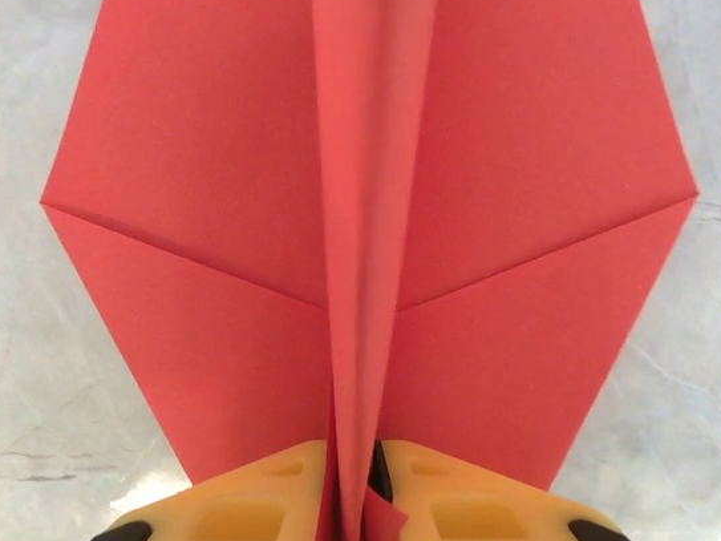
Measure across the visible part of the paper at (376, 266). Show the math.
Real span ≈ 9.5 cm
Endpoints: (76, 266), (660, 266)
Span in pixels = 660 − 76 = 584 px
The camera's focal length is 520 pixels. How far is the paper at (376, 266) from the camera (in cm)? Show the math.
Distance from the camera = focal length × real span / span in pixels = 520 × 9.5 / 584 = 8.5 cm
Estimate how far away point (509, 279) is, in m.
0.084
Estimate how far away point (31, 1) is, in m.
0.080
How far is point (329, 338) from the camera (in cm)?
8.5
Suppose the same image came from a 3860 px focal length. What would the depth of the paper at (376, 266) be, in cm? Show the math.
Distance from the camera = focal length × real span / span in pixels = 3860 × 9.5 / 584 = 62.8 cm
